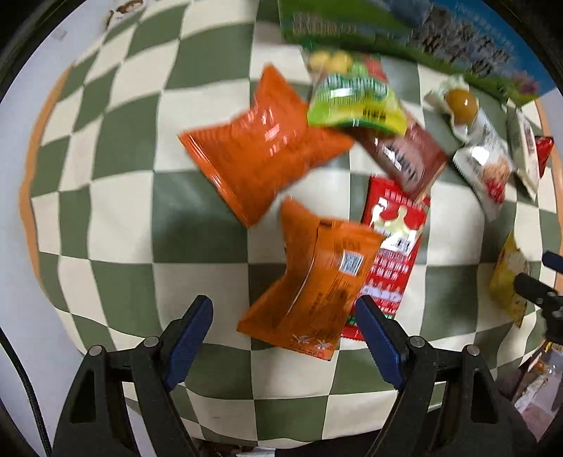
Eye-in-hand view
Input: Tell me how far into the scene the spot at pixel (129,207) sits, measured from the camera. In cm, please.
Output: ~14 centimeters.
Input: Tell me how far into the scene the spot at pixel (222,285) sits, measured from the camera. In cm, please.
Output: ~15 centimeters.
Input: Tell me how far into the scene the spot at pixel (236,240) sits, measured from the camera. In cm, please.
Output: ~14 centimeters.
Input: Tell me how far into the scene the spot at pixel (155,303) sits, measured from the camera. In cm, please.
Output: ~15 centimeters.
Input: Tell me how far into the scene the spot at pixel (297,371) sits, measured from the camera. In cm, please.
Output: ~15 centimeters.
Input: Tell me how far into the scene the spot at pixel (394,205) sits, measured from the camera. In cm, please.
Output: ~14 centimeters.
